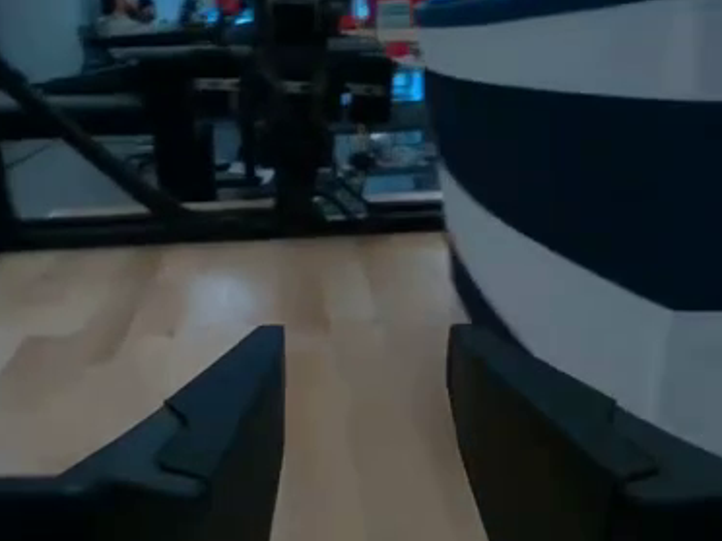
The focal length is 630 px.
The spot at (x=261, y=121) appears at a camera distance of 56 centimetres.
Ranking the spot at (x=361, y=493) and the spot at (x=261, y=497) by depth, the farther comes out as the spot at (x=361, y=493).
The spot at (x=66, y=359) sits 49 centimetres from the camera.
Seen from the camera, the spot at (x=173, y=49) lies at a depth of 104 centimetres.
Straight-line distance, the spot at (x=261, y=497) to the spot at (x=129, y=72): 108 centimetres.
